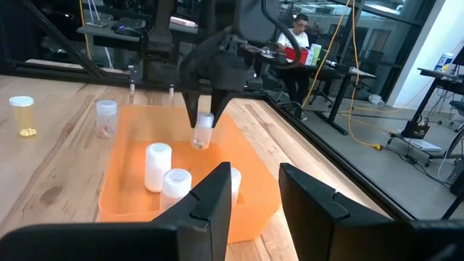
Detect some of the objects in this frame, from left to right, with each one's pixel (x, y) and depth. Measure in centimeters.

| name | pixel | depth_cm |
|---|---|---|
| yellow jar | [22, 106] | 34.9 |
| orange plastic bin | [124, 196] | 30.1 |
| white plastic bottle | [159, 155] | 29.5 |
| white plastic bottle | [177, 183] | 25.1 |
| black desk | [327, 71] | 283.4 |
| black desk | [443, 80] | 252.6 |

